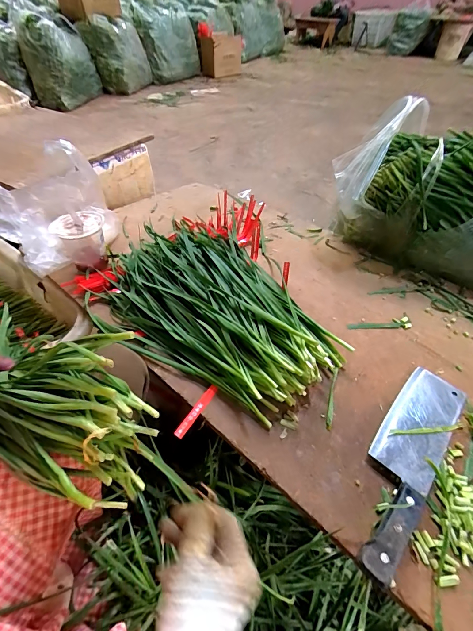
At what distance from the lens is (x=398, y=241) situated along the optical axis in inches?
23.85

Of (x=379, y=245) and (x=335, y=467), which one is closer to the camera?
(x=335, y=467)

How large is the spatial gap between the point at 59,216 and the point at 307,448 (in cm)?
55.3

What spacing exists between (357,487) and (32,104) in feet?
5.056

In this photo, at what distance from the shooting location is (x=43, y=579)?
313 millimetres

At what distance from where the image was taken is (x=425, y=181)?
54.6cm

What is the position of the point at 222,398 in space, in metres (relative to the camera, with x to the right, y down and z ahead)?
(-0.019, 0.111, 0.420)

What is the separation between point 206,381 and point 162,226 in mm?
476

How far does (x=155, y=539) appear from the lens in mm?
437

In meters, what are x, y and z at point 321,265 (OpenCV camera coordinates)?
(0.170, -0.101, 0.632)

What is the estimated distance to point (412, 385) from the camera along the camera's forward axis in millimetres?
430

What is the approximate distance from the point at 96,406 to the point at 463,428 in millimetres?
430

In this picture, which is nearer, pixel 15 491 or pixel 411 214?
pixel 15 491

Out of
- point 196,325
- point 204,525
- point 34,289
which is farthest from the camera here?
point 34,289

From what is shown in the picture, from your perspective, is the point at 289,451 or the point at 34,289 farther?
the point at 34,289

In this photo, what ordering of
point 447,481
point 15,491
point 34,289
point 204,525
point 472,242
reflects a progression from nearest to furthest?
point 204,525 → point 15,491 → point 447,481 → point 472,242 → point 34,289

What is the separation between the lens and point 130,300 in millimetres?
526

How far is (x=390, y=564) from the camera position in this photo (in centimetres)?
28.5

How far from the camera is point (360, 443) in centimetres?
38.0

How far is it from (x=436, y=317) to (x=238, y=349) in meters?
0.358

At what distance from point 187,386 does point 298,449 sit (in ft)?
0.538

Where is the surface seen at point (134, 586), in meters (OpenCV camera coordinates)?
(-0.126, 0.334, 0.388)

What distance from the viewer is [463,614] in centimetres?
28.1
